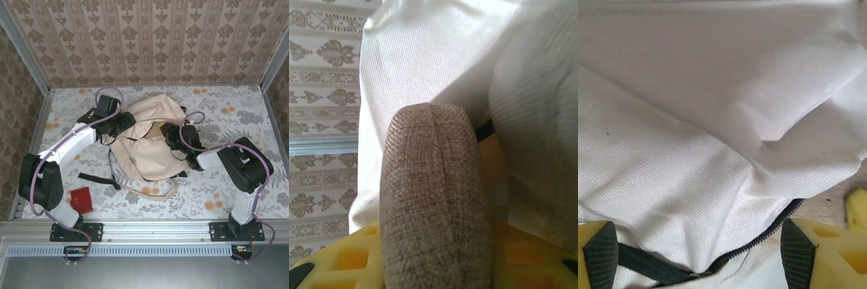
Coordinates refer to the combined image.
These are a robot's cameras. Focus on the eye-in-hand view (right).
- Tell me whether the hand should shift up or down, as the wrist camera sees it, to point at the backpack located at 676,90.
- up
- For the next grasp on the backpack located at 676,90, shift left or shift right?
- left
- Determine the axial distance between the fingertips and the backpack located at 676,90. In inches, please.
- 2.9 inches
